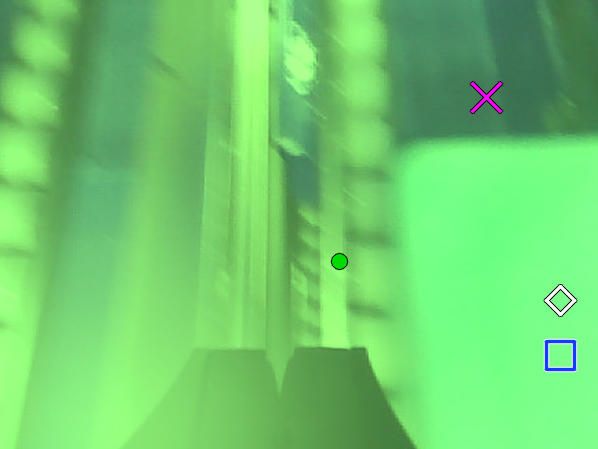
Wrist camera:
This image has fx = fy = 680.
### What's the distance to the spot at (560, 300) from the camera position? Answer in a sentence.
That's 31.2 cm.

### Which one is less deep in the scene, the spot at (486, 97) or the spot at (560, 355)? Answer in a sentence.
It looks like the spot at (560, 355) is nearer.

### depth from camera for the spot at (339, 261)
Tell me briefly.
31.6 cm from the camera.

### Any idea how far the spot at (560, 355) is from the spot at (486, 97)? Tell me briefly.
Somewhere around 67.2 cm.

